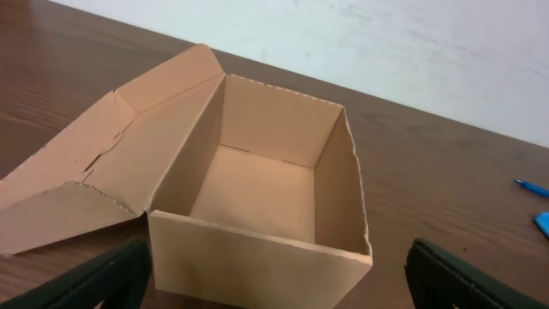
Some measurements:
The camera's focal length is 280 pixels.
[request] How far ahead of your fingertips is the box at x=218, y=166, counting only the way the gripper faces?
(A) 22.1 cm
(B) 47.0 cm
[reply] (A) 22.1 cm
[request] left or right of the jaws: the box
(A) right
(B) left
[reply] (B) left
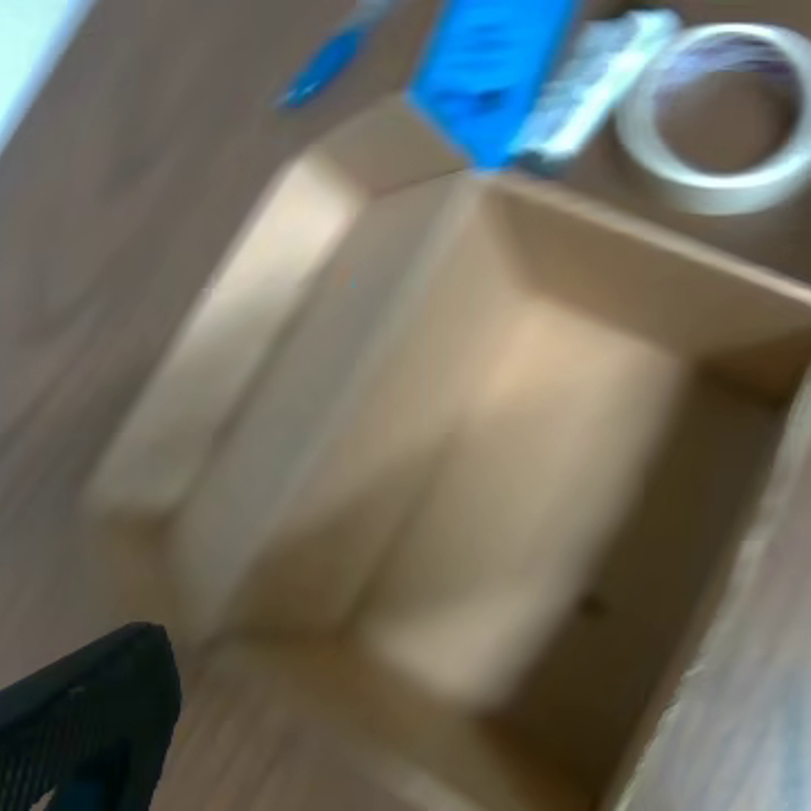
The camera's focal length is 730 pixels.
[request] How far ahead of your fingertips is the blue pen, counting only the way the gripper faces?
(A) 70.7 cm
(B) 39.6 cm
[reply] (B) 39.6 cm
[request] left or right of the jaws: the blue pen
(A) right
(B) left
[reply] (B) left
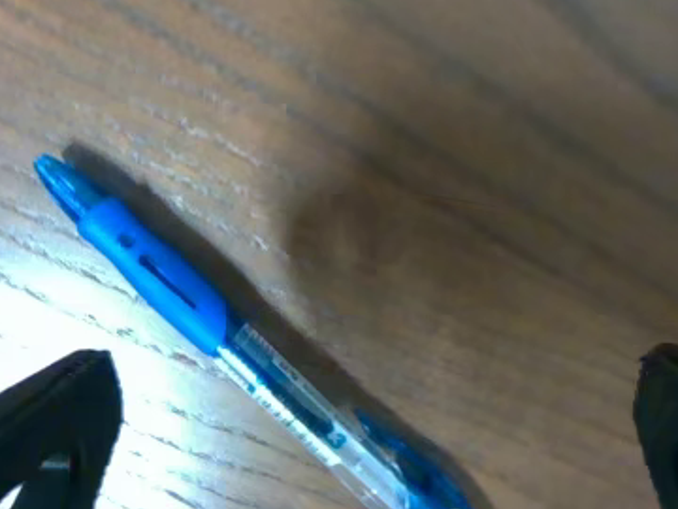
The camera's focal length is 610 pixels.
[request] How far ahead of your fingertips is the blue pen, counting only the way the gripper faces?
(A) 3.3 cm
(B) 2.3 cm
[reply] (B) 2.3 cm
